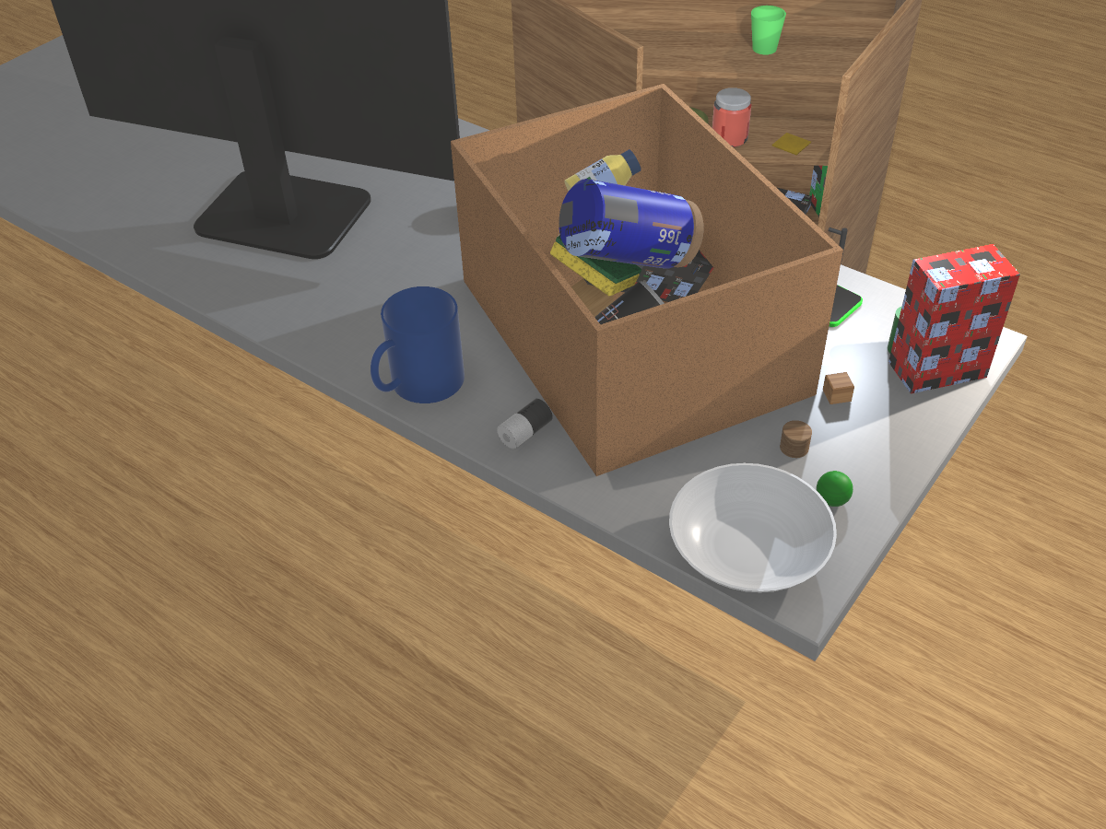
1. Which of these two is further from the camera: the bowl near [752, 527], the point at [952, 491]? Return JSON.
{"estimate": "point at [952, 491]"}
2. Which of these two is further from the camera: the box near [952, 318], the point at [407, 182]? Return JSON.
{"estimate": "point at [407, 182]"}
3. Which of these two is further from the camera: the jar near [629, 225], the point at [289, 228]? Return JSON.
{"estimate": "point at [289, 228]"}
4. Which of these two is further from the camera: the point at [756, 743], the point at [814, 327]? Return JSON.
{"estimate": "point at [756, 743]"}
5. Which of these two is further from the camera: the point at [706, 426], the point at [829, 695]? Return JSON.
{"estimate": "point at [829, 695]"}
